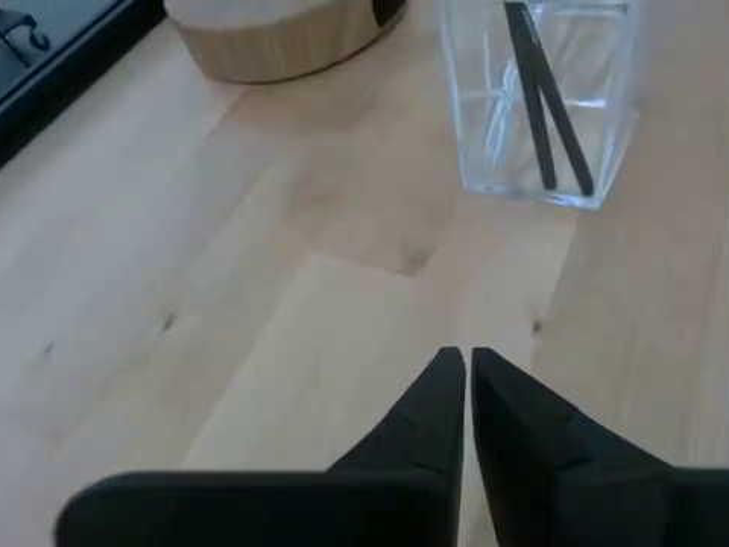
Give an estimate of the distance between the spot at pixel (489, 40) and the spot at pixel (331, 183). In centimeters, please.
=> 12.0cm
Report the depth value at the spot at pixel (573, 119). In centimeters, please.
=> 21.0cm
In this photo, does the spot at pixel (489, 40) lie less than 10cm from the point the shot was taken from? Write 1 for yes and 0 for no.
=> 0
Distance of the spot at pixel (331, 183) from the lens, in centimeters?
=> 22.7cm
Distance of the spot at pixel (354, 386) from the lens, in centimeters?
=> 17.0cm
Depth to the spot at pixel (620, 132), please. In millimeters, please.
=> 200mm
